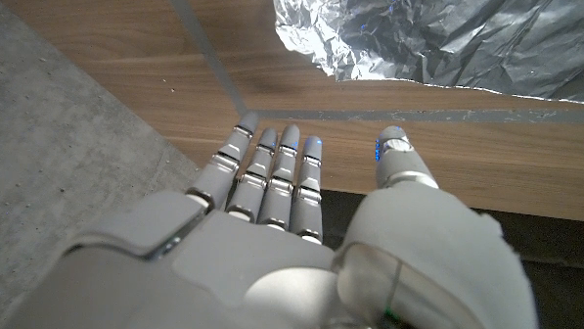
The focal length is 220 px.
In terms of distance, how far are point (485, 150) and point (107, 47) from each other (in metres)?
0.485

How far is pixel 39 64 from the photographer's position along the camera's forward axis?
0.897 feet

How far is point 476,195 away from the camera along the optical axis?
1.276 feet

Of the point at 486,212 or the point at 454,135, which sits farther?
the point at 486,212

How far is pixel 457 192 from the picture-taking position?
0.394 m

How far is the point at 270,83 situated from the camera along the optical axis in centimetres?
26.0

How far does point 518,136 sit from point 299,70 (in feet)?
0.847

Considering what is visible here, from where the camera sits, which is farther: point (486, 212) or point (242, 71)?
point (486, 212)

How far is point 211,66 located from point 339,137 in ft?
0.624

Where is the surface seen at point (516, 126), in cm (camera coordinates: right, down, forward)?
(24.3, -3.7, 24.1)

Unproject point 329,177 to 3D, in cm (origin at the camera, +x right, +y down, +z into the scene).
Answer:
(7.7, 2.6, 45.1)

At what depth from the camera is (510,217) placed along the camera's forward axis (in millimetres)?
413

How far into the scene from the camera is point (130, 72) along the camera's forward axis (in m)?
0.297

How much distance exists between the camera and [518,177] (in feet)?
1.044

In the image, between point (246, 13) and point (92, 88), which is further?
point (92, 88)

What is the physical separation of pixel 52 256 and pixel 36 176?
0.104 m

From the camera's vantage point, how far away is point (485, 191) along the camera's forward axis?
1.216 ft
